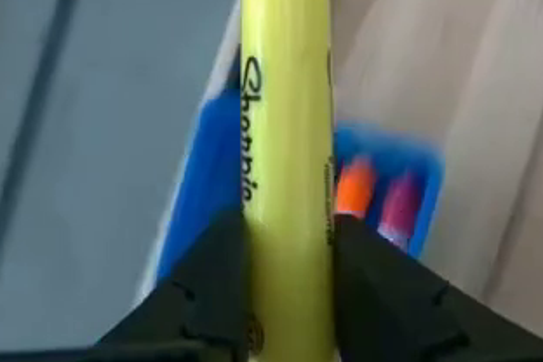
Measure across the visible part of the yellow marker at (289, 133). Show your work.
Physical span ~ 1.6 cm
Opposite edges: (240, 135), (330, 133)
Apparent span = sqrt((330 - 240)**2 + (135 - 133)**2) = 90 px
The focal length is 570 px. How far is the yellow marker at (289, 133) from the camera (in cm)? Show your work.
Distance from the camera = focal length * physical span / apparent span = 570 * 1.6 / 90 = 10.1 cm
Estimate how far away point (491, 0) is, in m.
0.264
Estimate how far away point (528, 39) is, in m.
0.256
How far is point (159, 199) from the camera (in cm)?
134.5
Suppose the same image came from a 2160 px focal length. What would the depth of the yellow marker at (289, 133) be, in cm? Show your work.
Distance from the camera = focal length * physical span / apparent span = 2160 * 1.6 / 90 = 38.4 cm
